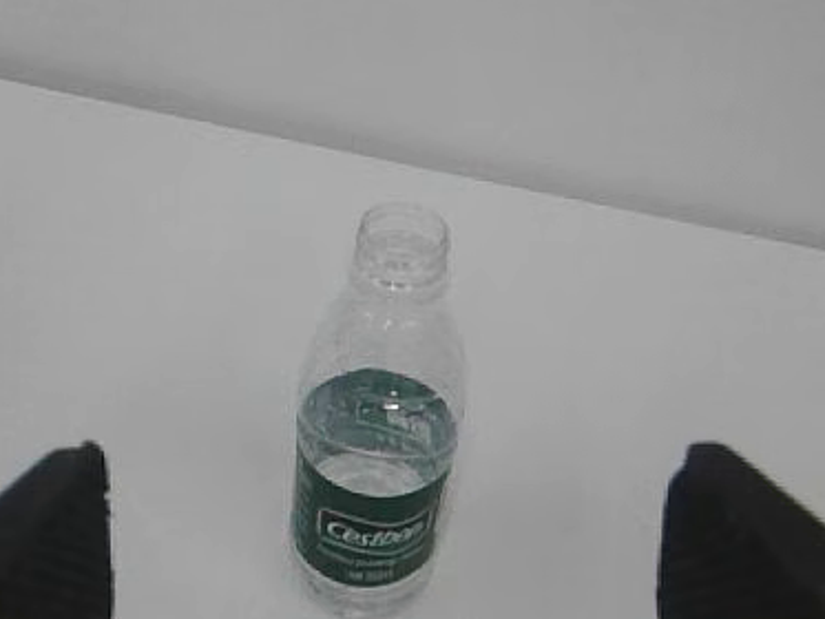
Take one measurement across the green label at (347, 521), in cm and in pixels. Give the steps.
Physical size ≈ 5.3 cm
Endpoints: (295, 514), (435, 535)
Apparent size = √((435 - 295)² + (535 - 514)²) = 142 px
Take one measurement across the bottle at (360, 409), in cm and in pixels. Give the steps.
Physical size ≈ 5.7 cm
Endpoints: (299, 407), (463, 415)
Apparent size = √((463 - 299)² + (415 - 407)²) = 164 px
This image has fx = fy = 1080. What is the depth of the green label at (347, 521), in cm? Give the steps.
Distance = focal length × physical size / apparent size = 1080 × 5.3 / 142 = 40.3 cm
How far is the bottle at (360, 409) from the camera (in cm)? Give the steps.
Distance = focal length × physical size / apparent size = 1080 × 5.7 / 164 = 37.5 cm
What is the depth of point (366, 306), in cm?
35.0
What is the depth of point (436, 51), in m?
0.66
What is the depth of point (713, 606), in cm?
10.4
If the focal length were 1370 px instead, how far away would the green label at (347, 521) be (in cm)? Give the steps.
Distance = focal length × physical size / apparent size = 1370 × 5.3 / 142 = 51.1 cm
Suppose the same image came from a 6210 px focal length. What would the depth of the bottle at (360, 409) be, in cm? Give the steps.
Distance = focal length × physical size / apparent size = 6210 × 5.7 / 164 = 215.8 cm
